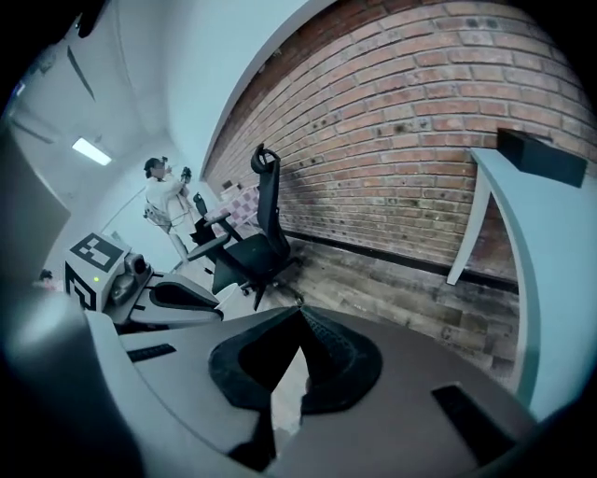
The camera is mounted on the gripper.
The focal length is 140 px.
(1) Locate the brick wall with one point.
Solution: (402, 140)
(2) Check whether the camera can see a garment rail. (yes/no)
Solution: no
